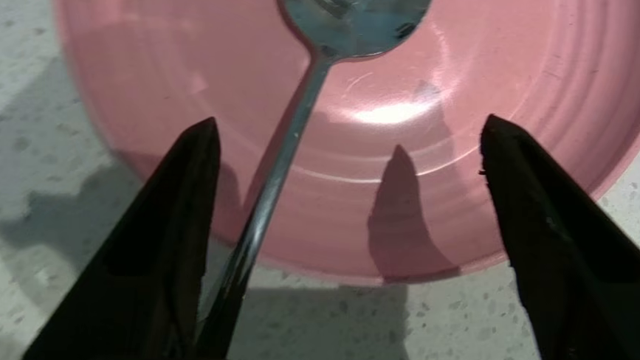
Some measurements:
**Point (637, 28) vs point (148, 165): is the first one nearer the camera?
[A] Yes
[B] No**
B

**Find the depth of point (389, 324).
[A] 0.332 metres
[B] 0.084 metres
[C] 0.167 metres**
C

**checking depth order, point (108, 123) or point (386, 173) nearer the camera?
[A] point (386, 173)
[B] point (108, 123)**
B

